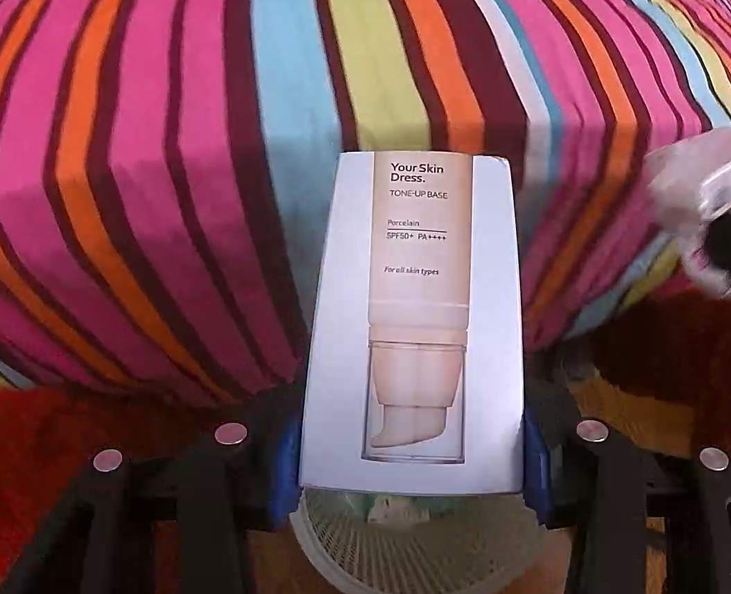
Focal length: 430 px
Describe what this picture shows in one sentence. A gripper holds a white box for a tone-up base, with a tube pictured on it, above a pale perforated basket and in front of a colorful striped fabric.
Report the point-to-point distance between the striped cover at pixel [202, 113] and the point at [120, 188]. Around 4.7 centimeters.
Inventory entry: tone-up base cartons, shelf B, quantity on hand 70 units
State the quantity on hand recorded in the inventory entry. 70 units
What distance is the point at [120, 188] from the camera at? Around 15.3 centimeters.
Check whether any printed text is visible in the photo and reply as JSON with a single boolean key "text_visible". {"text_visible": true}
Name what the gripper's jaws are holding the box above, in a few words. A round, pale perforated basket
